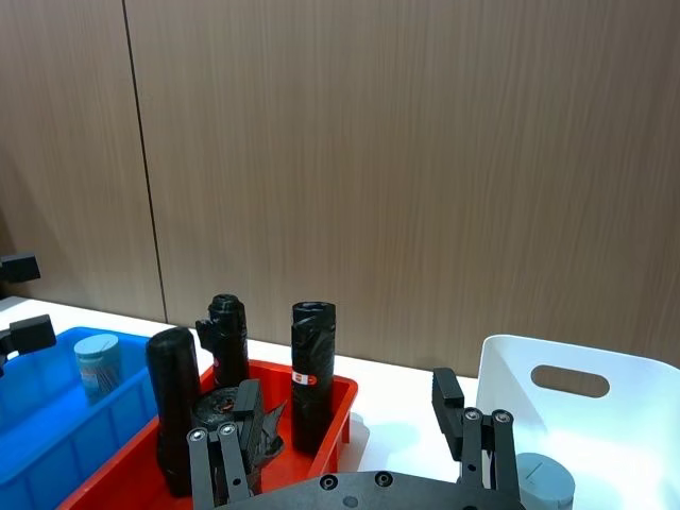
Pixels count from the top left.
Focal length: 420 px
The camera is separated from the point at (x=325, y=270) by 621 millimetres.
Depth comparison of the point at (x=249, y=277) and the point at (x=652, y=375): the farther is the point at (x=249, y=277).
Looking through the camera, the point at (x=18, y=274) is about 279 millimetres away.
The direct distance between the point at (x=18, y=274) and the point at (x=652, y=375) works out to 575 millimetres.
